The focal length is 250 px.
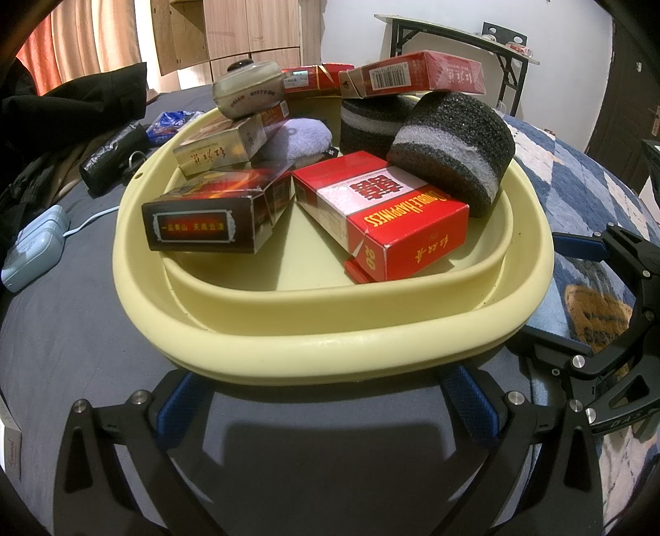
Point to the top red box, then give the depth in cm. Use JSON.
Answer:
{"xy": [416, 76], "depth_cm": 8.7}

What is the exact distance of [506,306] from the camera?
7.4 centimetres

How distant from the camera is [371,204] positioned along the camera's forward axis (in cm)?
11.1

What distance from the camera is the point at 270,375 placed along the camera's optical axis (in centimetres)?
7.1

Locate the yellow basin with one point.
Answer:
(330, 333)

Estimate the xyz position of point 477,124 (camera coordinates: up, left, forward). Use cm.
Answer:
(7.4, -7.6, 8.7)

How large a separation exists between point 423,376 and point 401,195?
8.7 centimetres

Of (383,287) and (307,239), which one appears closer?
(383,287)

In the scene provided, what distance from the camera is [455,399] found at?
3.35 inches

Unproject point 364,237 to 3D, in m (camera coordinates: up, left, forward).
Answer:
(0.016, -0.018, 0.100)

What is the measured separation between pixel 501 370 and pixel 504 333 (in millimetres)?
43

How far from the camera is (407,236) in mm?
94

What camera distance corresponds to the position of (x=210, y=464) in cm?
7.7

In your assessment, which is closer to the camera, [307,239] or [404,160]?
[404,160]

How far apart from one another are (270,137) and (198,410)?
17.0 centimetres

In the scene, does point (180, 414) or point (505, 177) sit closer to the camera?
point (180, 414)

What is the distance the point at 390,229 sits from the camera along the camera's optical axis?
0.098 metres

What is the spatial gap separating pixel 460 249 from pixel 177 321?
0.465ft

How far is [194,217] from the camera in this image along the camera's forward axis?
0.087 meters
